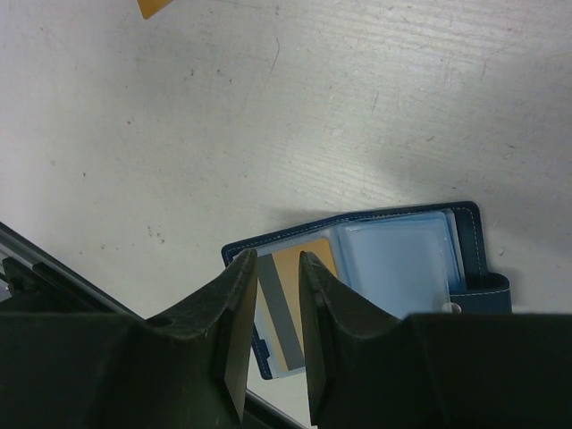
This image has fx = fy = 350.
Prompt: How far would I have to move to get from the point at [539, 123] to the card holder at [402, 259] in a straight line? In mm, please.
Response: 93mm

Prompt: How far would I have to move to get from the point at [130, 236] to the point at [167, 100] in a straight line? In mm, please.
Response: 150mm

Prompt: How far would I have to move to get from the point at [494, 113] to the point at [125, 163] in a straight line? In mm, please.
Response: 286mm

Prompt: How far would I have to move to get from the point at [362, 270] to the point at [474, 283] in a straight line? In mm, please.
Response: 61mm

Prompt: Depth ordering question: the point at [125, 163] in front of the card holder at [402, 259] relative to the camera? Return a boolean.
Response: false

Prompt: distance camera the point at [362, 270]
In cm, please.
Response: 21.7cm

